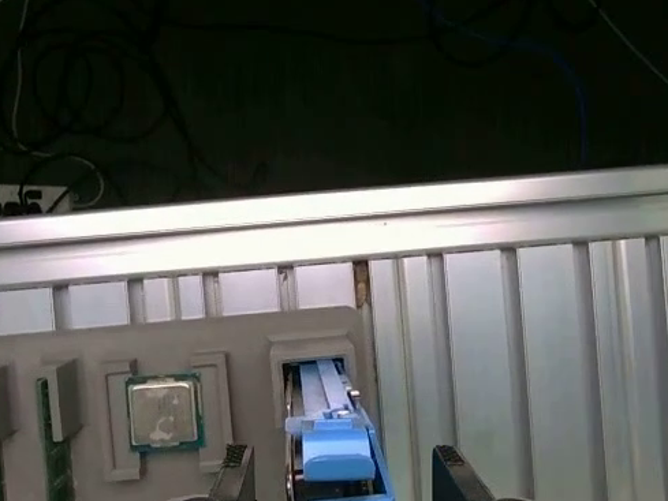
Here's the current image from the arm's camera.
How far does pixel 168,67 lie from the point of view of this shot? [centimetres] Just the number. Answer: 110.5
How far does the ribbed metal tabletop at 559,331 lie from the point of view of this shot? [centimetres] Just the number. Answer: 29.6
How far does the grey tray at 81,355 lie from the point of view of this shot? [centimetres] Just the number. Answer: 26.9
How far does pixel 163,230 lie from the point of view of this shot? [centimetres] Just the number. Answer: 28.2
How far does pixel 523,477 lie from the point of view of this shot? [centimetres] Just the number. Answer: 29.4
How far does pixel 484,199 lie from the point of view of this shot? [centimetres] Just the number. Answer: 29.3
